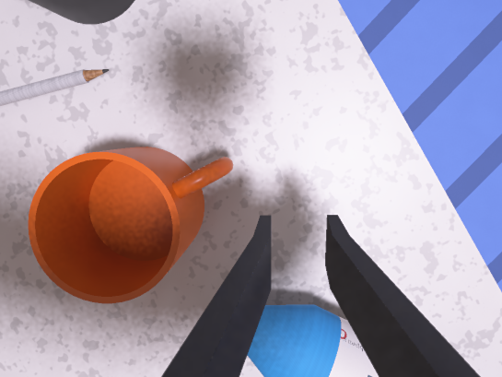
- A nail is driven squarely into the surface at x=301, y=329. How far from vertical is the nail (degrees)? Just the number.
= 54
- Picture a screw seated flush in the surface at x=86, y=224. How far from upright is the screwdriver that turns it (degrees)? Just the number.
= 89
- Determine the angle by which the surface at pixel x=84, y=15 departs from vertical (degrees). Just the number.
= 0
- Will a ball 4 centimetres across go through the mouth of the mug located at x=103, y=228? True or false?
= True.
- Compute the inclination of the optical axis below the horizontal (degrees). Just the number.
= 80
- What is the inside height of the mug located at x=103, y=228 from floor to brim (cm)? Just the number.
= 6
